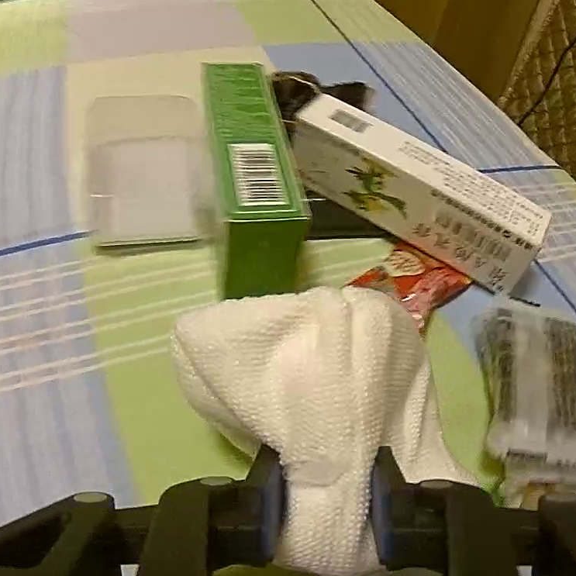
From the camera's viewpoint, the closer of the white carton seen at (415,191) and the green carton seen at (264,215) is the green carton.
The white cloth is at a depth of 13.5 centimeters.
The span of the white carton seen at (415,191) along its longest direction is 12.4 centimeters.
